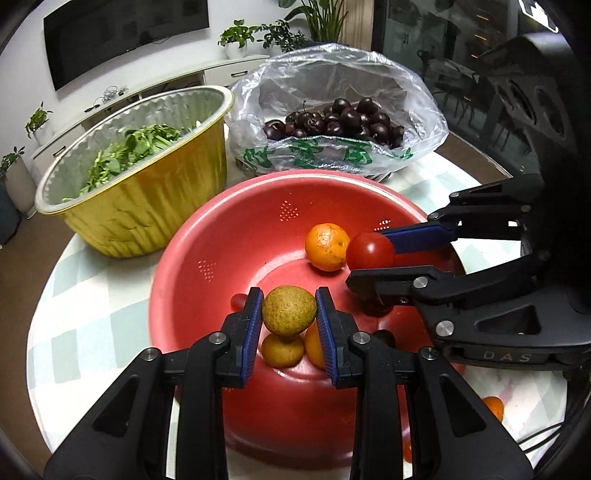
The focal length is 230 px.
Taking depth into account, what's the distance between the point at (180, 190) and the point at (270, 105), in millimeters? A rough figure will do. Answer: 190 mm
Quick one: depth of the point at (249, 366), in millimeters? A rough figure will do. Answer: 73 mm
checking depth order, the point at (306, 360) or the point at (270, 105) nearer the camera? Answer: The point at (306, 360)
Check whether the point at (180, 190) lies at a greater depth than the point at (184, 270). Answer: Yes
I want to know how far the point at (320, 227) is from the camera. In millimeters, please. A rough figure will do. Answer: 176 mm
